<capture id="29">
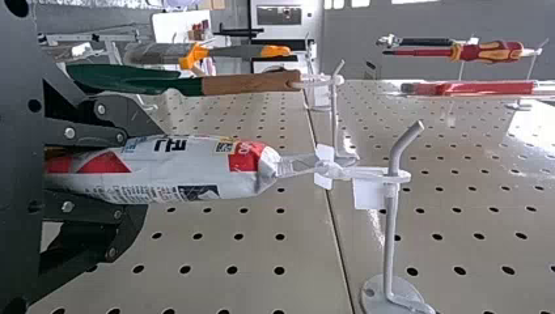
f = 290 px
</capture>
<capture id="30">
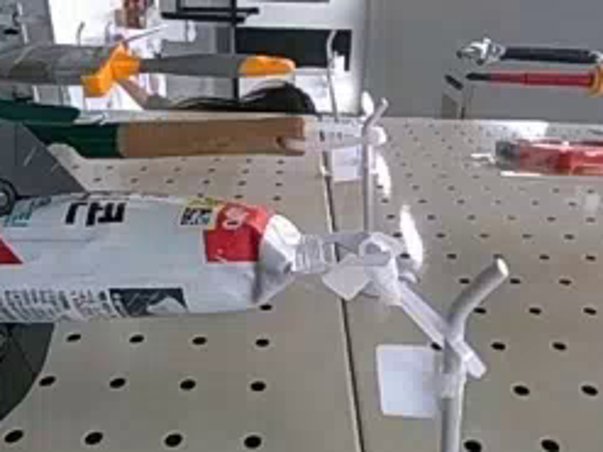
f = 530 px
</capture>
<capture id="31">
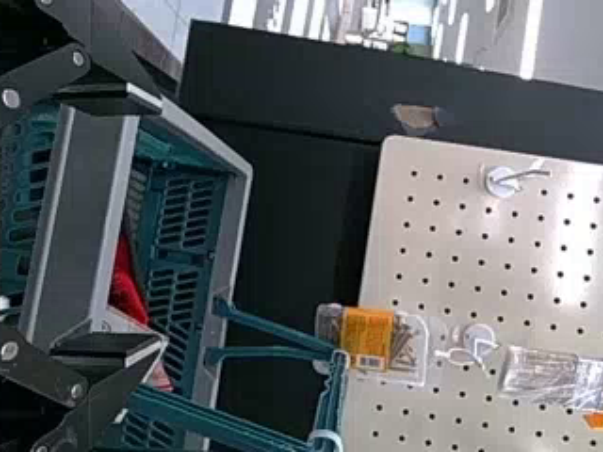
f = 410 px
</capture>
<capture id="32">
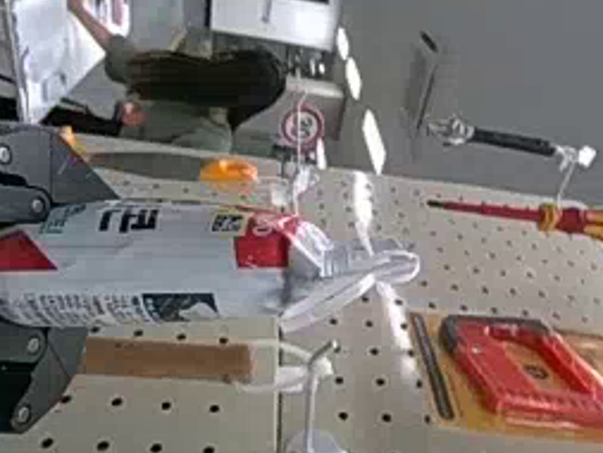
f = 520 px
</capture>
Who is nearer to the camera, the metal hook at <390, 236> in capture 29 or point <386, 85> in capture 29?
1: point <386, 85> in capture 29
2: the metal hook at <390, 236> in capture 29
2: the metal hook at <390, 236> in capture 29
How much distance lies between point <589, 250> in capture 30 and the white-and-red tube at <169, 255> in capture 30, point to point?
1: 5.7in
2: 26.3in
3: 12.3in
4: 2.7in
3: 12.3in
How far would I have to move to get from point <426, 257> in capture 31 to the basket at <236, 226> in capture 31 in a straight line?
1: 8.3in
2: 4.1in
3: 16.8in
1: 8.3in
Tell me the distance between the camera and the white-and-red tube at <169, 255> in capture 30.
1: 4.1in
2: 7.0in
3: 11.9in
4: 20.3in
1: 4.1in
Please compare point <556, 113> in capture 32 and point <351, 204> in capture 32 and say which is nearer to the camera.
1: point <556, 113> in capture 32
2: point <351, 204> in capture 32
2: point <351, 204> in capture 32
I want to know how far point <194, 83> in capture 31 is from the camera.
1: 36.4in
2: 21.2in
2: 21.2in
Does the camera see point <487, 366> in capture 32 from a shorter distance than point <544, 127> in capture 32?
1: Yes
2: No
1: Yes
